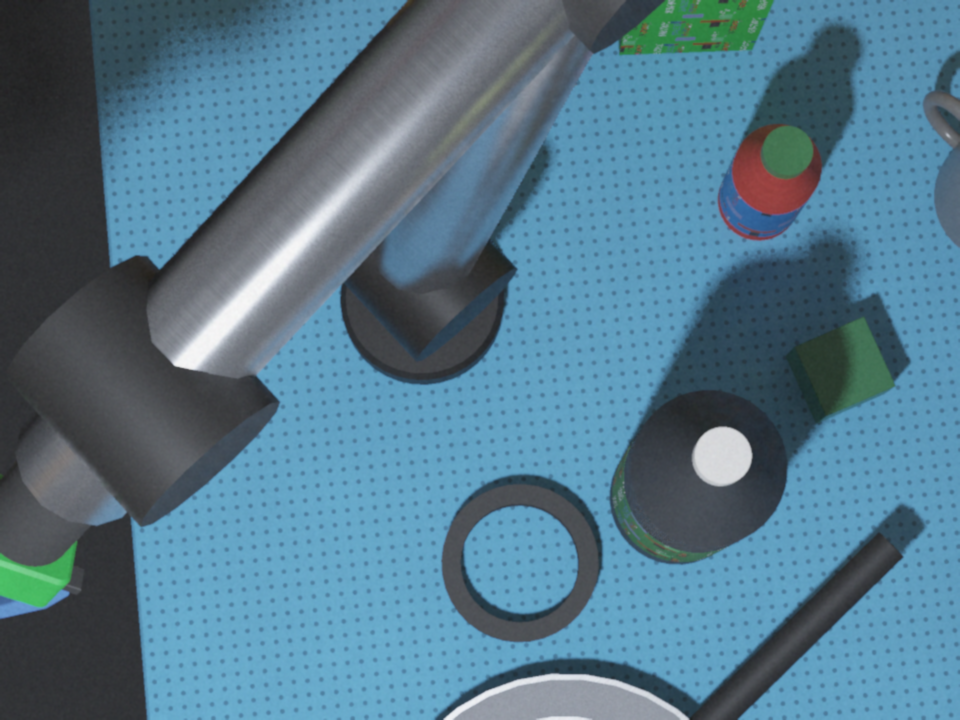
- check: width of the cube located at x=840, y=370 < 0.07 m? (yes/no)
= yes
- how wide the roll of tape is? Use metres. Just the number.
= 0.10
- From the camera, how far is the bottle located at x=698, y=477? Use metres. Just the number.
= 1.37
